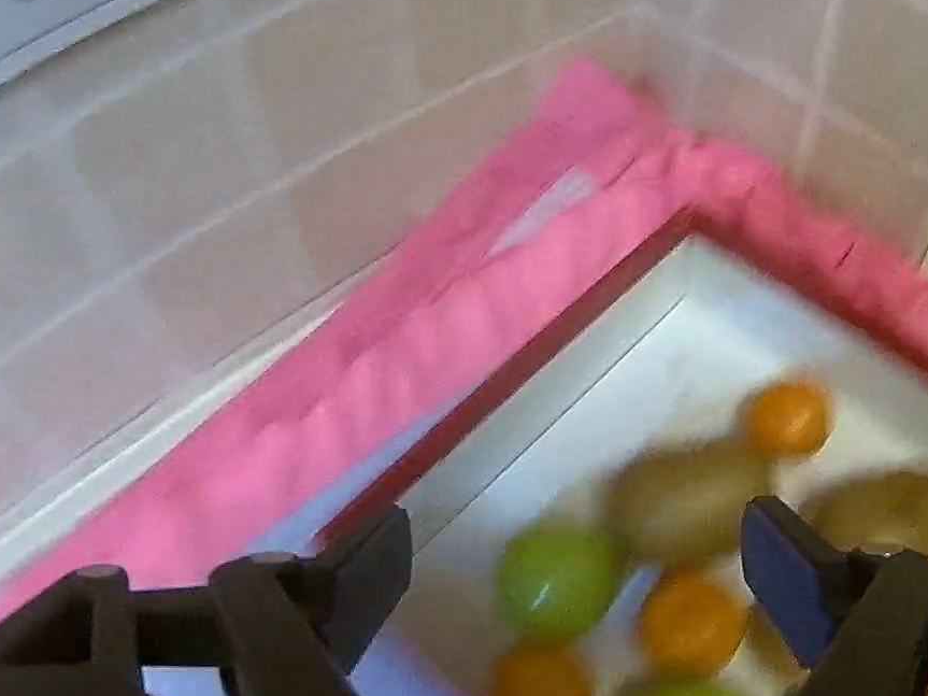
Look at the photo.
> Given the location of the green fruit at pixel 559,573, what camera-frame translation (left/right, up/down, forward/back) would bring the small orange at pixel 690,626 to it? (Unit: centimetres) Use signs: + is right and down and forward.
[-4.7, -2.0, 0.4]
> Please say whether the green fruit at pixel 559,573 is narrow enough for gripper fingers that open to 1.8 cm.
no
